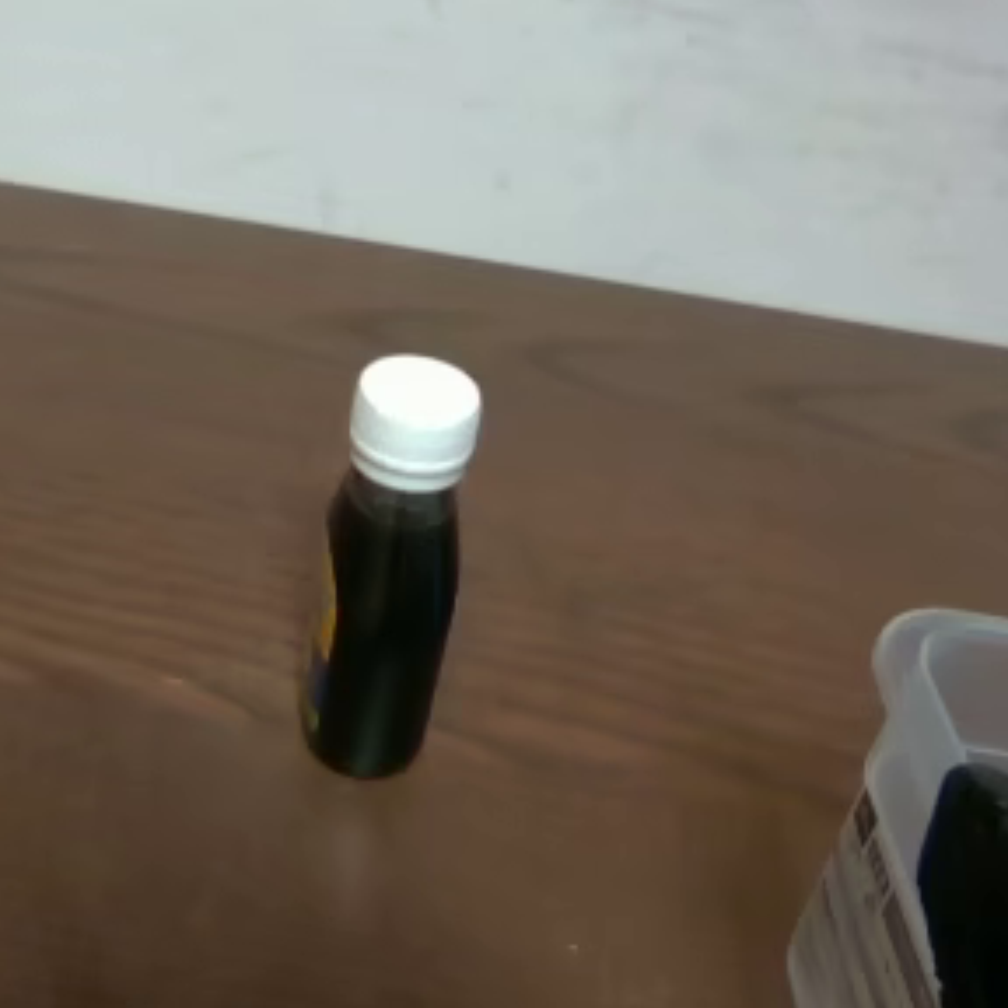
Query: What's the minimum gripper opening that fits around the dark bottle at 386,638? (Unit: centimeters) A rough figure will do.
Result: Just about 3 cm.
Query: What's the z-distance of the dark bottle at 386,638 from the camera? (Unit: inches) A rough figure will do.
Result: Around 11 in.
